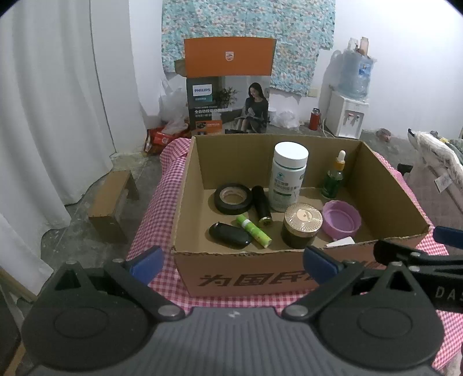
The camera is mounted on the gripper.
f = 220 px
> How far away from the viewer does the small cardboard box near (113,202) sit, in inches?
Roughly 30.9in.
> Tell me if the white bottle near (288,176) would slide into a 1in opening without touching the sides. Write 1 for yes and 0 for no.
0
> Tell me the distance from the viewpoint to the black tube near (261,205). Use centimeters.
Roughly 34.6cm.
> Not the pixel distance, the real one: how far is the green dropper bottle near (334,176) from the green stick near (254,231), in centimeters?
Roughly 17.8cm.
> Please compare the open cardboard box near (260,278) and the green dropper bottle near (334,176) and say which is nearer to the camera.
The open cardboard box.
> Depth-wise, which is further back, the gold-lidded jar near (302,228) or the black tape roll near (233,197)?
The black tape roll.
